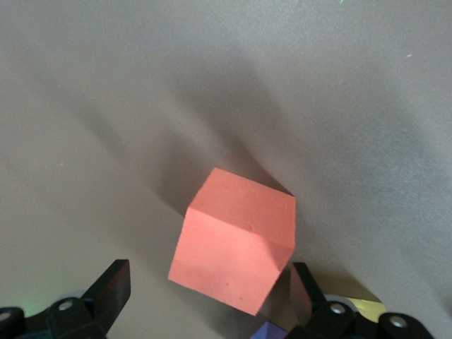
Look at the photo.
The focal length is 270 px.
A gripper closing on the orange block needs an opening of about 6.1 cm.
